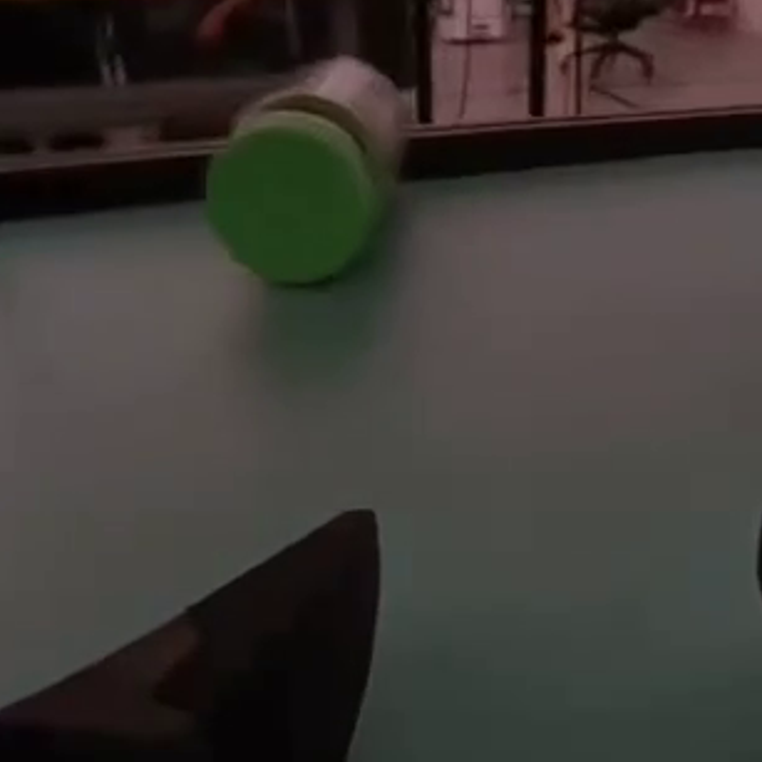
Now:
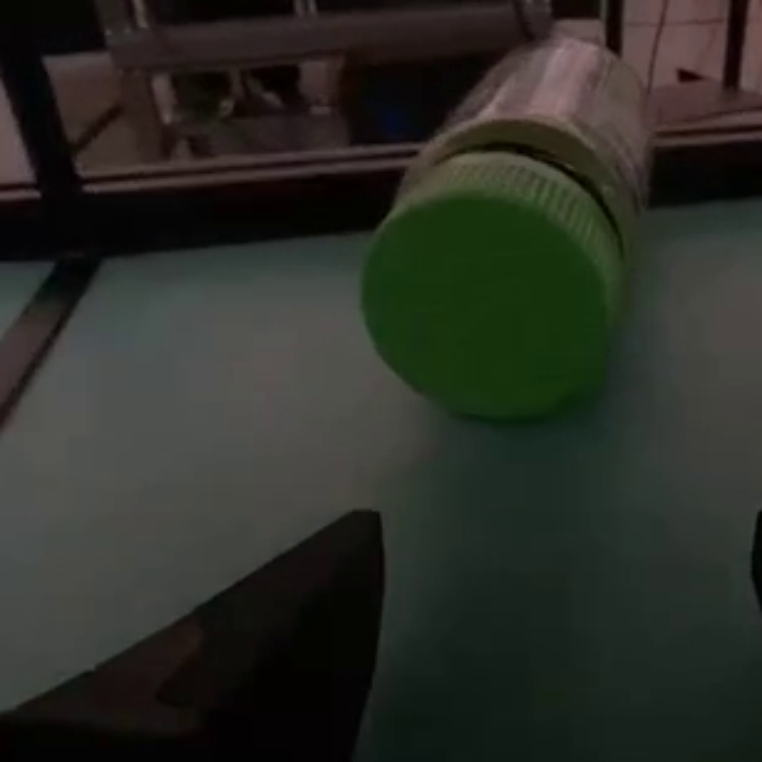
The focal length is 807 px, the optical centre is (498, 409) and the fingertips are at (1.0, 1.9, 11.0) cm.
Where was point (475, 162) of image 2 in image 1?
[283, 115]
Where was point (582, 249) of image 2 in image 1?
[348, 164]
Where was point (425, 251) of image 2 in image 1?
[250, 169]
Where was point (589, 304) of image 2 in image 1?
[356, 201]
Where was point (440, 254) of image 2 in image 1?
[260, 170]
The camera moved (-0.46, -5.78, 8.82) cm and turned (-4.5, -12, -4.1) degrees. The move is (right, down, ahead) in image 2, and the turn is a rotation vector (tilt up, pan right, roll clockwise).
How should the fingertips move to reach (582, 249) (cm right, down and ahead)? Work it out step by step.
Match in image 1: (348, 164)
Lens distortion: small
Corrected for the turn = (348, 164) rotated by (4.5, 12, 4.1) degrees = (537, 93)
Parallax in y = 93 - 249 = -156 px
Pixels from centre = 93 - 409 = -316 px
Depth = (focal length * move down - pixels from centre * move ahead) / parallax = (807 * (-5.78) - (-316) * 8.82) / (-156) = (-4664.46 - (-2787.12)) / (-156) = -1877.34 / (-156) = 12.0 cm
Right of the camera = (x - centre x) * depth / focal length = (582 - 498) * 12.0 / 807 = 1.2 cm
Down from the camera = (y - centre y) * depth / focal length = (249 - 409) * 12.0 / 807 = -2.4 cm
Offset = (right, down, depth) - fingertips = (1.2, -2.4, 12.0) - (1.0, 1.9, 11.0) = (0.2, -4.3, 1.0) cm
Between the fingers? no
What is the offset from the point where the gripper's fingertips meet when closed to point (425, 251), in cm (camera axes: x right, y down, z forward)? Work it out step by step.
Match in image 1: (250, 169)
Lens distortion: small
Corrected for the turn = (250, 169) rotated by (4.5, 12, 4.1) degrees = (442, 98)
Parallax in y = 98 - 251 = -153 px
Pixels from centre = 98 - 409 = -311 px
Depth = (focal length * move down - pixels from centre * move ahead) / parallax = (807 * (-5.78) - (-311) * 8.82) / (-153) = (-4664.46 - (-2743.02)) / (-153) = -1921.44 / (-153) = 12.6 cm
Right of the camera = (x - centre x) * depth / focal length = (425 - 498) * 12.6 / 807 = -1.1 cm
Down from the camera = (y - centre y) * depth / focal length = (251 - 409) * 12.6 / 807 = -2.5 cm
Offset = (right, down, depth) - fingertips = (-1.1, -2.5, 12.6) - (1.0, 1.9, 11.0) = (-2.1, -4.4, 1.6) cm
Between the fingers? no
